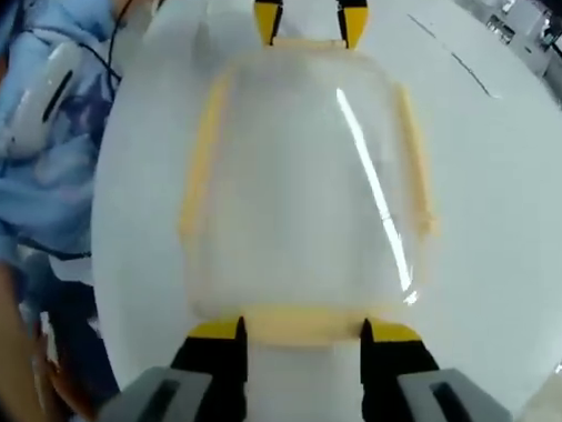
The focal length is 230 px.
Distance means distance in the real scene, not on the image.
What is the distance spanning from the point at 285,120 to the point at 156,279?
17.9 cm

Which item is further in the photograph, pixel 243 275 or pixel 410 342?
pixel 243 275

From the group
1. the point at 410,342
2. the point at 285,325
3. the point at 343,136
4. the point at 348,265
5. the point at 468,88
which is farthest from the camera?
the point at 468,88

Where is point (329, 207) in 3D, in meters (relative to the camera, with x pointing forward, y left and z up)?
(0.176, -0.037, 0.003)

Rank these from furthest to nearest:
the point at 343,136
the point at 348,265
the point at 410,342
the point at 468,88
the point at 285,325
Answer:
1. the point at 468,88
2. the point at 343,136
3. the point at 348,265
4. the point at 285,325
5. the point at 410,342

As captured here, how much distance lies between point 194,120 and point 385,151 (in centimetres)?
18.9

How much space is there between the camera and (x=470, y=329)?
5.41 inches

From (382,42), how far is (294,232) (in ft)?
1.099

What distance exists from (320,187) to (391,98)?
0.147m

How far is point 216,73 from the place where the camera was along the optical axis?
24.2 cm

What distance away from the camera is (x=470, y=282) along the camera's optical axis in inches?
6.00

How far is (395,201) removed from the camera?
0.176 meters

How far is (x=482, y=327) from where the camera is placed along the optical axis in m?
0.136

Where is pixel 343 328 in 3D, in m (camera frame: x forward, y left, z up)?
(0.105, -0.031, -0.060)

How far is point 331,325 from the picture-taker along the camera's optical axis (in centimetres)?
10.7

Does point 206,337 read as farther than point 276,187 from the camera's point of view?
No

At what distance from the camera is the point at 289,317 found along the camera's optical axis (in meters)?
0.112

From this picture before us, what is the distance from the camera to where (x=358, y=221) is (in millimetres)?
172

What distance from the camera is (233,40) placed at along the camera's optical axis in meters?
0.272

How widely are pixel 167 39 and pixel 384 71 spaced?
367 millimetres

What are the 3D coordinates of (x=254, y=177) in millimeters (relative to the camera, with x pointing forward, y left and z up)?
(187, 21, 27)

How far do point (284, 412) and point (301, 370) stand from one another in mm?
40

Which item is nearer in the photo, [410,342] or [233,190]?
[410,342]
